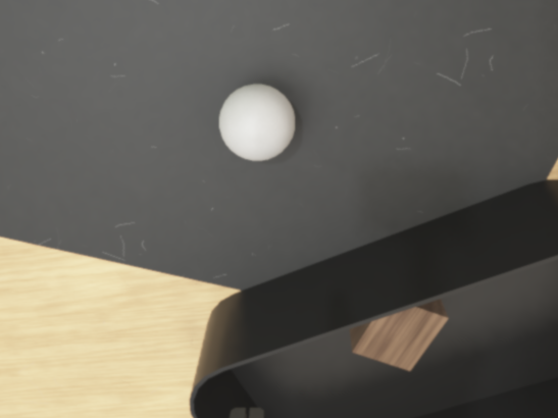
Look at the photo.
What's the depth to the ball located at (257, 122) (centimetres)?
Looks like 24.3 centimetres.

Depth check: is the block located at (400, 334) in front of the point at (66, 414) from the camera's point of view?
yes

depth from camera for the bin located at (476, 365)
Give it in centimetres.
That's 36.4 centimetres.

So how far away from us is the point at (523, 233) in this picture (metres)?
I'd say 0.264 metres.

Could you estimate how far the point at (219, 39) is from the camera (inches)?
Looks like 10.3 inches.

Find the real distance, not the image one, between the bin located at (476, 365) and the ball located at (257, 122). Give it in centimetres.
They're about 24.9 centimetres apart.

